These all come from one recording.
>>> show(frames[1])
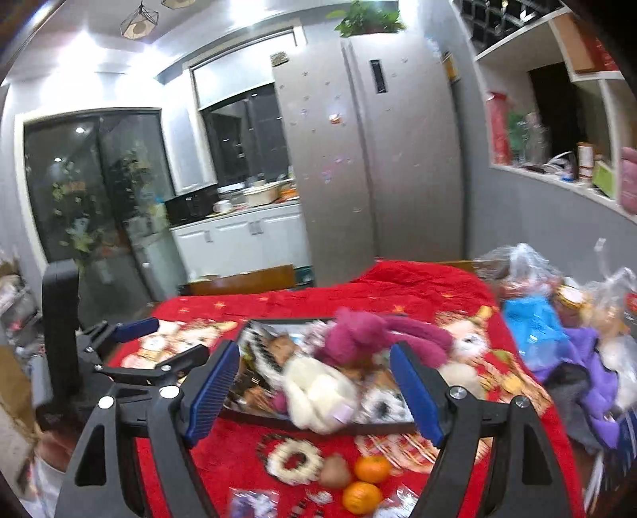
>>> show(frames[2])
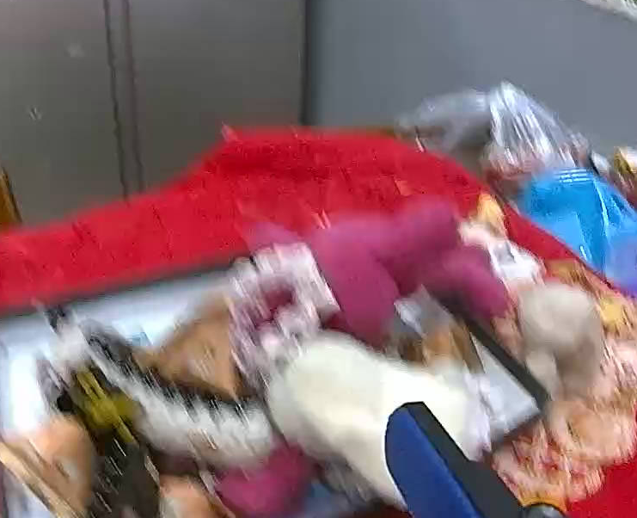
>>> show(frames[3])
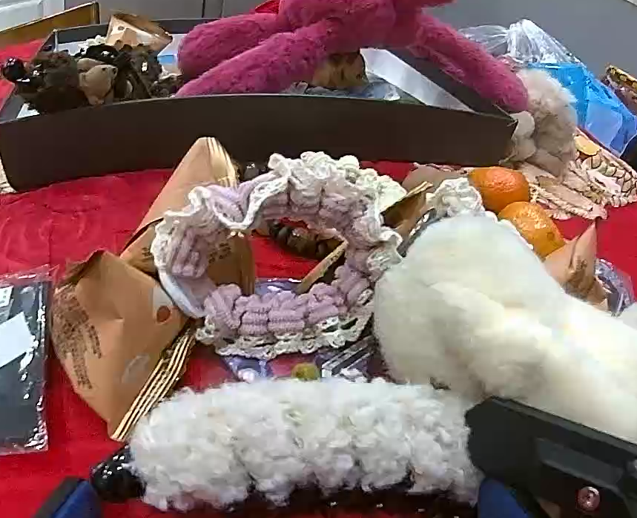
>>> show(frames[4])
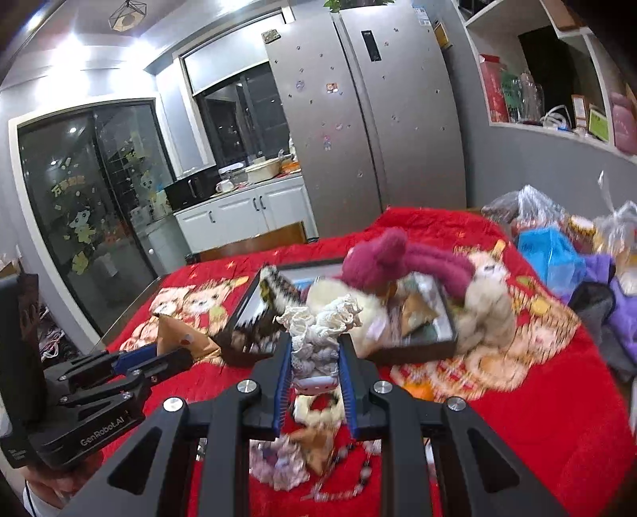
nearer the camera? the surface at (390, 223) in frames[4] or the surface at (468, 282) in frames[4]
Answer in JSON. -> {"estimate": "surface at (468, 282) in frames[4]"}
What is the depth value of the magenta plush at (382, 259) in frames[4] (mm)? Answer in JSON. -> {"estimate_mm": 289}
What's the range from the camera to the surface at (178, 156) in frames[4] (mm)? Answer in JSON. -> {"estimate_mm": 2026}
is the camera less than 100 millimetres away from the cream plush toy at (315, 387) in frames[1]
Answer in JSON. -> {"estimate": false}
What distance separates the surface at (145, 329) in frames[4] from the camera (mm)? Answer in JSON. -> {"estimate_mm": 466}
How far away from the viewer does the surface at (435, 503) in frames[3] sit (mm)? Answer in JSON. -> {"estimate_mm": 116}
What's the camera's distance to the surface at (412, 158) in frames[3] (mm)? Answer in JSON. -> {"estimate_mm": 281}
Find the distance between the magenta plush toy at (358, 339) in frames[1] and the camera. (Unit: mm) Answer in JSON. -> {"estimate_mm": 299}
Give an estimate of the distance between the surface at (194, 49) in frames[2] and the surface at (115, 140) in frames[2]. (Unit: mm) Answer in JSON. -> {"estimate_mm": 301}
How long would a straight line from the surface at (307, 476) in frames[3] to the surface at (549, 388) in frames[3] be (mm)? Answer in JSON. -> {"estimate_mm": 59}
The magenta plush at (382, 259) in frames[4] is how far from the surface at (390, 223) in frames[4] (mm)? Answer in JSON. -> {"estimate_mm": 313}
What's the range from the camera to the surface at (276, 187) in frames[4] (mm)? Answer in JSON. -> {"estimate_mm": 1734}
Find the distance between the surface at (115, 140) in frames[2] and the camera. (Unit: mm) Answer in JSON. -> {"estimate_mm": 1213}
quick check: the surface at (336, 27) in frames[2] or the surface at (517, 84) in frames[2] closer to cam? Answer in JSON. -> {"estimate": "surface at (517, 84) in frames[2]"}
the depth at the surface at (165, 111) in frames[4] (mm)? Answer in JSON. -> {"estimate_mm": 1743}
